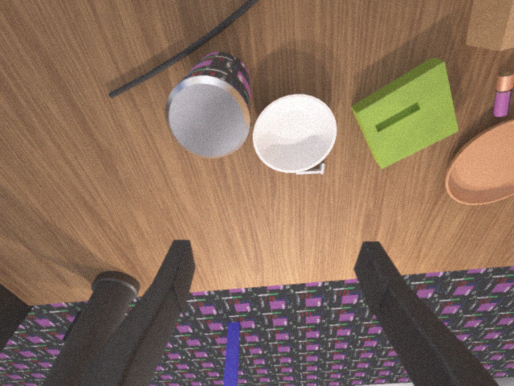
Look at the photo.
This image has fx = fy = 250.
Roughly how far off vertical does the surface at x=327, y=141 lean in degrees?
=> 33°
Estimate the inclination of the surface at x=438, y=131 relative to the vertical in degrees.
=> 90°
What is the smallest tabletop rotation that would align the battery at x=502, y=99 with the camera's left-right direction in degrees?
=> 66°
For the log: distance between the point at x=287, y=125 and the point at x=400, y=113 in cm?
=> 13 cm
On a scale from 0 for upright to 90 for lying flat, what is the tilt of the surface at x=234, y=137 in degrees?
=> 90°
